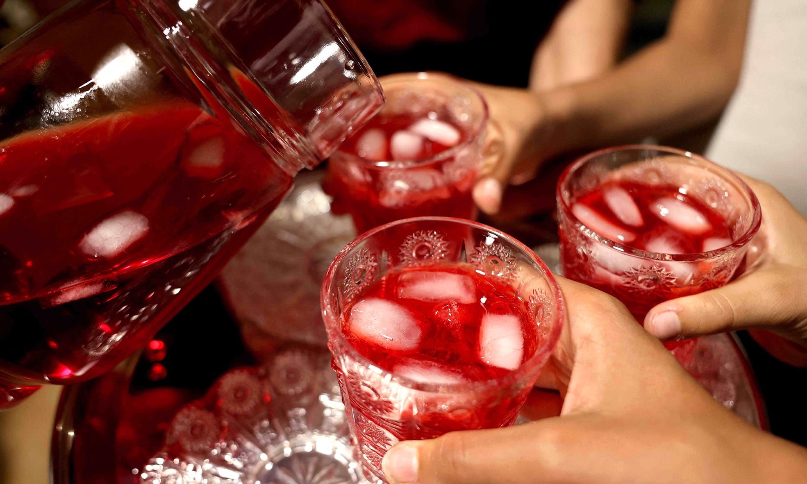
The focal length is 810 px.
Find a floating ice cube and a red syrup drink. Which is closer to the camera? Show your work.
Floating ice cube: at (436, 287), depth ≈ 29.1 cm
Red syrup drink: at (653, 225), depth ≈ 32.6 cm
Comparison: 29.1 < 32.6
Closer to the camera: floating ice cube
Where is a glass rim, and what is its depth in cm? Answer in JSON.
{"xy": [462, 385], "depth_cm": 23.3}
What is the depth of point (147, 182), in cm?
26.1
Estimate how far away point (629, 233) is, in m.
0.32
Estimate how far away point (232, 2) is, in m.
0.26
